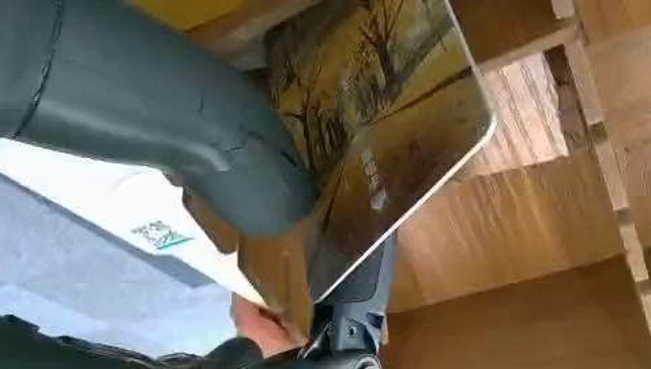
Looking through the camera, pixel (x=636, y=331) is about 8.4 inches away.
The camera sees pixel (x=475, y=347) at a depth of 9.3 inches.
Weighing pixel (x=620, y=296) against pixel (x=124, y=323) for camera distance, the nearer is pixel (x=620, y=296).
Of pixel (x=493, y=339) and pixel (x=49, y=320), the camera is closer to pixel (x=493, y=339).
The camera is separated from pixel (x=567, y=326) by 8.9 inches.
